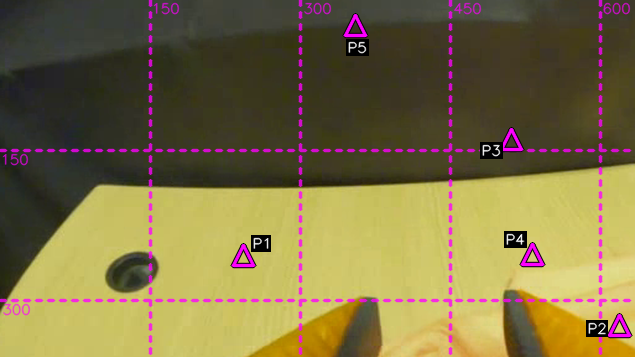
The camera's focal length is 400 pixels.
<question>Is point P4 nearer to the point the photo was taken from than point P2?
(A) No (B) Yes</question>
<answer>A</answer>
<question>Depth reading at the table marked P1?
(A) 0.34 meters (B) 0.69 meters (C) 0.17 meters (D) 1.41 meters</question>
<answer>A</answer>
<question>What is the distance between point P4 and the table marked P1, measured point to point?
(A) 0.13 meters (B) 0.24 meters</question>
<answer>B</answer>
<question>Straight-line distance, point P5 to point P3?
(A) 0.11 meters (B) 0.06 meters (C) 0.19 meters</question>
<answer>C</answer>
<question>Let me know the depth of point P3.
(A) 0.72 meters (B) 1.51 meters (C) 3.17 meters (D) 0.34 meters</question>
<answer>D</answer>
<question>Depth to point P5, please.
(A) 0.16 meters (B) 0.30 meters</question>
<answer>B</answer>
